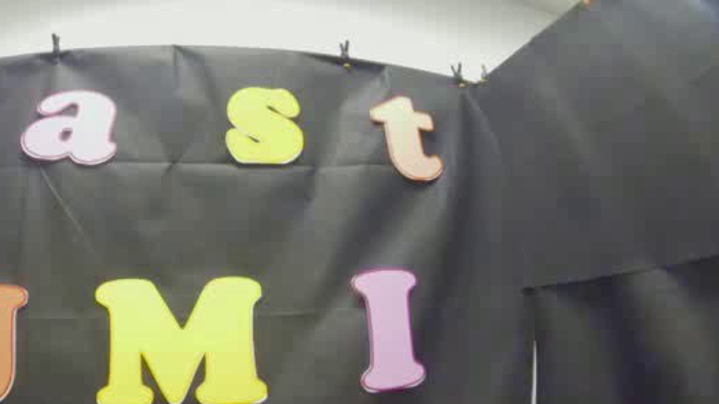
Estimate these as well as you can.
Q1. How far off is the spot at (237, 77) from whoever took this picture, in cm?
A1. Maybe 112.9 cm.

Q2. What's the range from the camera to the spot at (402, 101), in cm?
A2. Looks like 127.3 cm.

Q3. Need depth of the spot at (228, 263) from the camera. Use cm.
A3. Somewhere near 90.4 cm.

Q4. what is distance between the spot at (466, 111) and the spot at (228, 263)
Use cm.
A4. My estimate is 89.2 cm.

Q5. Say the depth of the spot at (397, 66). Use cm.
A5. Depth: 135.8 cm.

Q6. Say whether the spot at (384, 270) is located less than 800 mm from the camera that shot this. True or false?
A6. false

